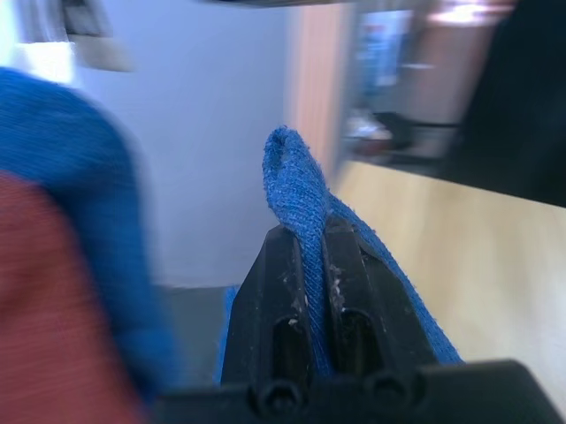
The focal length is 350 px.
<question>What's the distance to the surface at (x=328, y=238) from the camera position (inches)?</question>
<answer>~3.2 in</answer>
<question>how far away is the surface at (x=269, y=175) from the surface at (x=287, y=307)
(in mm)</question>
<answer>~48 mm</answer>
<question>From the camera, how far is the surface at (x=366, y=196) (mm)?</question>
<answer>~386 mm</answer>
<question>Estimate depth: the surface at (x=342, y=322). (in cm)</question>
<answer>~6.2 cm</answer>
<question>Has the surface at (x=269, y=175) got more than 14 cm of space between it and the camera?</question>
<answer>nope</answer>
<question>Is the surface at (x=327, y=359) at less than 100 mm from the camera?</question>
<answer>yep</answer>
